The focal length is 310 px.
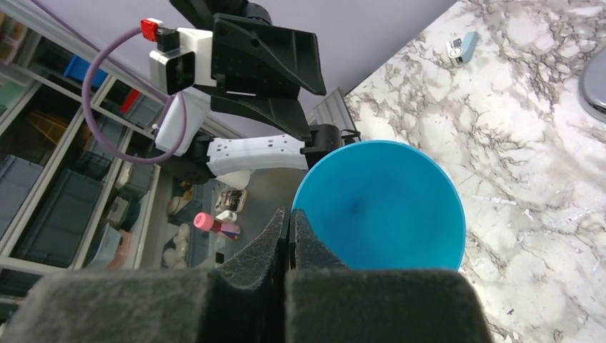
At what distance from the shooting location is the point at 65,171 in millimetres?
1918

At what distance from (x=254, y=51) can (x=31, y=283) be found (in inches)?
84.02

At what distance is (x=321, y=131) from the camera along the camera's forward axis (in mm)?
579

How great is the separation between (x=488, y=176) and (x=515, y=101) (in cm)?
13.3

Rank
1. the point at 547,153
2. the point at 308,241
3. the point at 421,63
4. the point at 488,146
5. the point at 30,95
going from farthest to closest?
the point at 30,95, the point at 421,63, the point at 488,146, the point at 547,153, the point at 308,241

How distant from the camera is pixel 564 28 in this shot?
0.484 metres

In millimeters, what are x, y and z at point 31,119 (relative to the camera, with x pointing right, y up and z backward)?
(-1805, 355, -2028)

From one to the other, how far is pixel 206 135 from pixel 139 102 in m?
2.061

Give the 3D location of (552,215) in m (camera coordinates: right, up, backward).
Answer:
(0.317, -0.054, -0.393)

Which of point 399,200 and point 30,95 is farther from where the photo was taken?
point 30,95

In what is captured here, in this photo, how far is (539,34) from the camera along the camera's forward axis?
0.509 metres

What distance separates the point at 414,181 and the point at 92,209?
2.237 metres

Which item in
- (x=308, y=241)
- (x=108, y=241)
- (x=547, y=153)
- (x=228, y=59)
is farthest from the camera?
(x=108, y=241)

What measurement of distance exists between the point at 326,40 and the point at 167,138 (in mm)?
441

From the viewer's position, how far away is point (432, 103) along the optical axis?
0.603 metres

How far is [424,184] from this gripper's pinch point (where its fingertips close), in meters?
0.070

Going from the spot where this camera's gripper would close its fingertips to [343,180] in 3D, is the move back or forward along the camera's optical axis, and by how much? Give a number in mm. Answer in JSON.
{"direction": "forward", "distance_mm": 19}

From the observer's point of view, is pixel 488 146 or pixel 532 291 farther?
pixel 488 146

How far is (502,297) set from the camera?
0.392 metres

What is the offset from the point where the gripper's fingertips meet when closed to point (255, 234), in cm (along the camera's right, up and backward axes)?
(-12.5, -14.4, -67.4)

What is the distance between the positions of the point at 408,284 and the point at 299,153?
0.536m

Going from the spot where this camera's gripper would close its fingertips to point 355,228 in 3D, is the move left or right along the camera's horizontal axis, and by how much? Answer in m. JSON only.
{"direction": "right", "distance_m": 0.034}

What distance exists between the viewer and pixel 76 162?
2.031 m

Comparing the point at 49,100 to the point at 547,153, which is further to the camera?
the point at 49,100

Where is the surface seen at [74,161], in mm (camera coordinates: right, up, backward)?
(-1521, 81, -2029)

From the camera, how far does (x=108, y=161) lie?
7.228 ft

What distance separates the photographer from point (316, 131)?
0.582 meters
